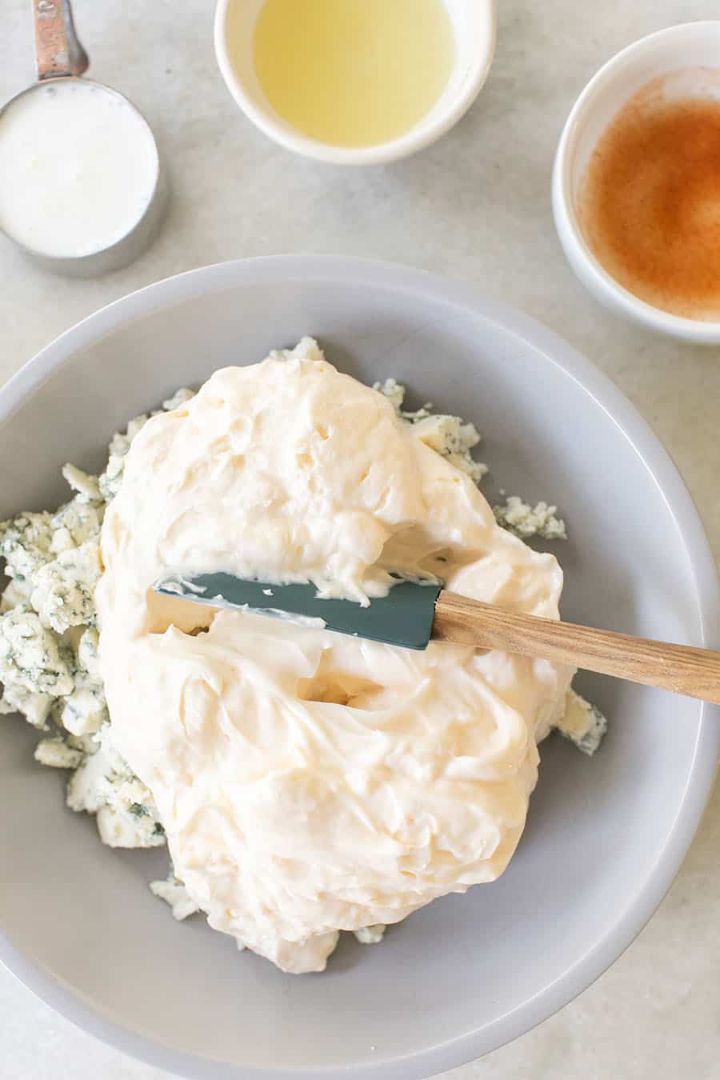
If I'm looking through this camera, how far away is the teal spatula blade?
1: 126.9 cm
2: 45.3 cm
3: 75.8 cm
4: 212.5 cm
2: 45.3 cm
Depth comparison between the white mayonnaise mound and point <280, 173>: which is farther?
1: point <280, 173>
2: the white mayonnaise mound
1: point <280, 173>
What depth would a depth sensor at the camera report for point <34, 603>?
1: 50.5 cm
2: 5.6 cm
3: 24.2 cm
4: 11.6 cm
1: 50.5 cm
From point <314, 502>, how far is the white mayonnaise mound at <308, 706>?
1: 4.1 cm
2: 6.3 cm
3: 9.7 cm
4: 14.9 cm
2: 6.3 cm
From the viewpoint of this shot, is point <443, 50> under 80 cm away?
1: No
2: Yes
2: Yes
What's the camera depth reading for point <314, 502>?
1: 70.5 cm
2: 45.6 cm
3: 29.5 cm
2: 45.6 cm
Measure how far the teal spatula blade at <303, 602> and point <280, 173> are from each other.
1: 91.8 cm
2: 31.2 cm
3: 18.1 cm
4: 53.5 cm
3: 18.1 cm
